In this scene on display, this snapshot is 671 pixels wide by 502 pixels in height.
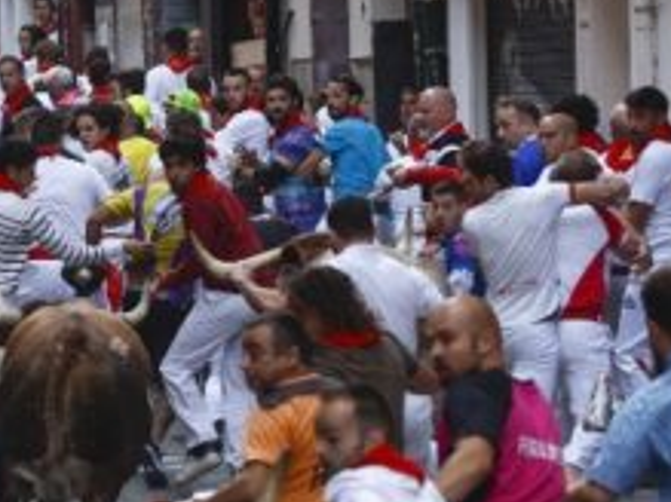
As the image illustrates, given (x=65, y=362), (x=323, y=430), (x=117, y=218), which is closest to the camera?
(x=323, y=430)

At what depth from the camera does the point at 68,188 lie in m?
20.7

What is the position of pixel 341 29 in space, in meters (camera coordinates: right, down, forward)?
(0.06, -2.16, 39.71)

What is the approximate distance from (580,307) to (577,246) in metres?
0.31

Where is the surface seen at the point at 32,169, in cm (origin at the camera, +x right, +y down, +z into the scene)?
(-152, -41, 2034)

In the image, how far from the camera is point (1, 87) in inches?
1351

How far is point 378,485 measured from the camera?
10693 mm

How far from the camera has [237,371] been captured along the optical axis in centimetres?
2041

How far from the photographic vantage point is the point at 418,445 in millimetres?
15707

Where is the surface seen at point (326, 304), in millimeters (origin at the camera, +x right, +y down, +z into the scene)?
(-30, 175, 13279)

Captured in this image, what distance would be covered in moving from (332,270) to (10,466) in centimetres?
415

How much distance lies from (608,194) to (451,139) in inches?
224

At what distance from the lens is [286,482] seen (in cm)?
1160

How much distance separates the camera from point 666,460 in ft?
37.6

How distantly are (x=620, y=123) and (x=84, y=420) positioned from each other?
543 cm

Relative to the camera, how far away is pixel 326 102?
94.0 feet

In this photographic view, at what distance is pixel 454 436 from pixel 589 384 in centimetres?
738

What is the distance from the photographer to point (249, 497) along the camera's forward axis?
36.6 feet

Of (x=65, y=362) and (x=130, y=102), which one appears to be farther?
(x=130, y=102)

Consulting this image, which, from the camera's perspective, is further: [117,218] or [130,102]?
[130,102]

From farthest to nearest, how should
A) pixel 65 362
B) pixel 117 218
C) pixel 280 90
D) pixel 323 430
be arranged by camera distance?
pixel 280 90
pixel 117 218
pixel 65 362
pixel 323 430

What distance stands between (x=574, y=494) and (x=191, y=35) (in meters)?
23.6
